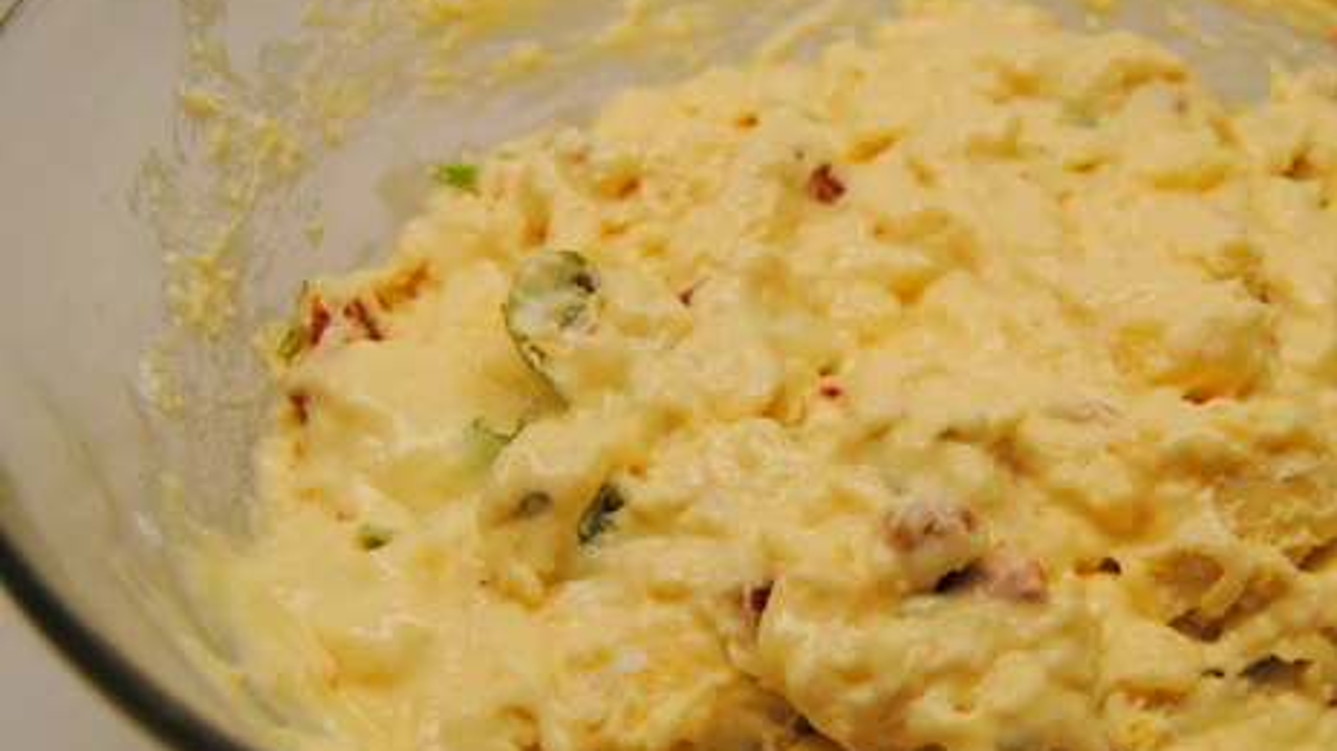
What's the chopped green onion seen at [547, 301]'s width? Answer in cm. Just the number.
1.0

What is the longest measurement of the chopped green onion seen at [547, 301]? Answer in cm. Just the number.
1.5

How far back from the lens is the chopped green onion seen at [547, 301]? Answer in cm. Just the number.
32.7

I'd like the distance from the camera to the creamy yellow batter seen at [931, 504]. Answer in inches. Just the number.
11.4

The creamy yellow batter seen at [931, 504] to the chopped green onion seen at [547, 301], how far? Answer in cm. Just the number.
6.5

